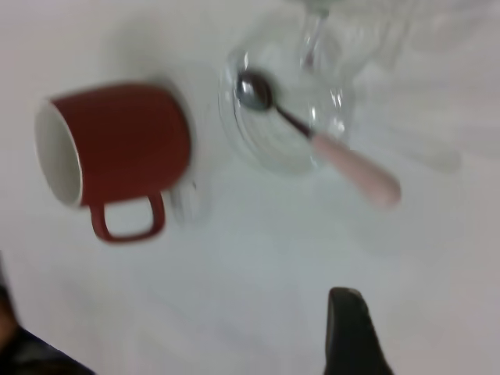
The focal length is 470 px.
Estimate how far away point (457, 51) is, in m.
0.206
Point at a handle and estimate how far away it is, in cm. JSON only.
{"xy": [101, 230], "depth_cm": 35.0}
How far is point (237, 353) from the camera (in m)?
0.405
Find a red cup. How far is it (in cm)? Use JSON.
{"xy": [113, 144], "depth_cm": 31.4}
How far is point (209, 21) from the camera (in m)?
0.313
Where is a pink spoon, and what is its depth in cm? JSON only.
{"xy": [247, 89], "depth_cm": 30.1}
